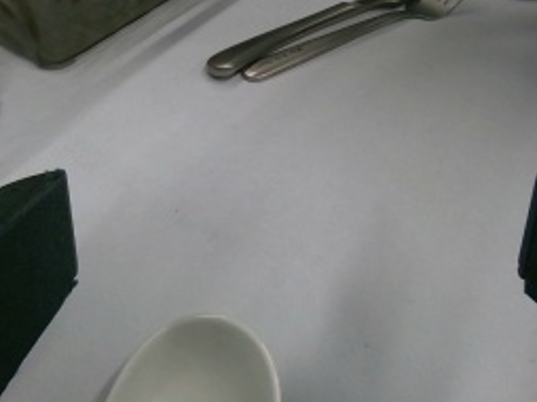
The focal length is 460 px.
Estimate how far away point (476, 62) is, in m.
0.260
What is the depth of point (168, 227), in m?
0.166
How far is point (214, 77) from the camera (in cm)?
22.9
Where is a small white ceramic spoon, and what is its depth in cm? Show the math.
Pixel: (201, 367)
Edge pixels: (127, 362), (271, 362)
Apparent size = 271 - 127 = 144 px
Real size: about 3.8 cm
Depth = focal length * real size / apparent size = 460 * 3.8 / 144 = 12.1 cm
